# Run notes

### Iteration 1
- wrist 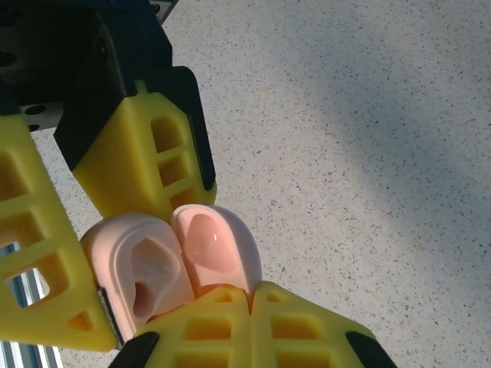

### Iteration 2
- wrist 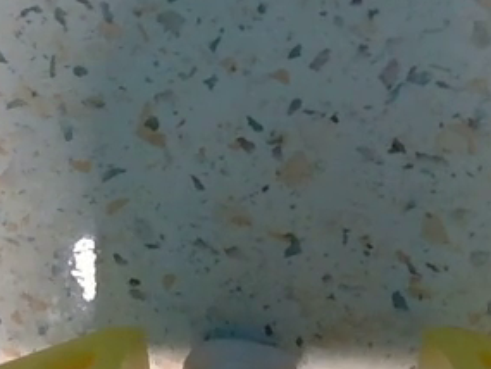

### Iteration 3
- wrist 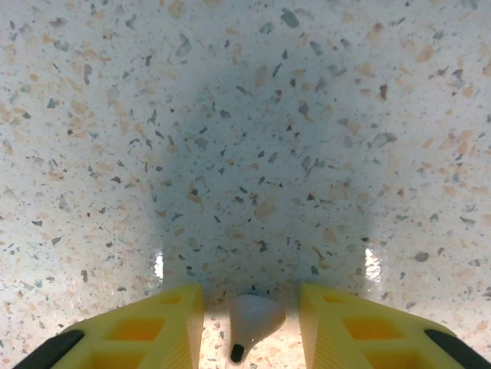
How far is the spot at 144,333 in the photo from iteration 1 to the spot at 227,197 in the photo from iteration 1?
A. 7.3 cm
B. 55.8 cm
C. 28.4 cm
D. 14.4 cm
C.
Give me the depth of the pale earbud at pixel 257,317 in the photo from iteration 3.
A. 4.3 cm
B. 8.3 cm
B.
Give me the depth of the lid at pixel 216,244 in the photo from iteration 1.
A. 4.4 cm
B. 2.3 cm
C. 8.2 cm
C.
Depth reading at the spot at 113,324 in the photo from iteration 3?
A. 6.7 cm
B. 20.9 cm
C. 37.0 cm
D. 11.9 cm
A.
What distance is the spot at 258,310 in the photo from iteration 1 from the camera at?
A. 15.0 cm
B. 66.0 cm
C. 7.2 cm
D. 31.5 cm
C.
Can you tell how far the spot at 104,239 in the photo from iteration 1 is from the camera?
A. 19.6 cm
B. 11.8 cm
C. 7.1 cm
C.
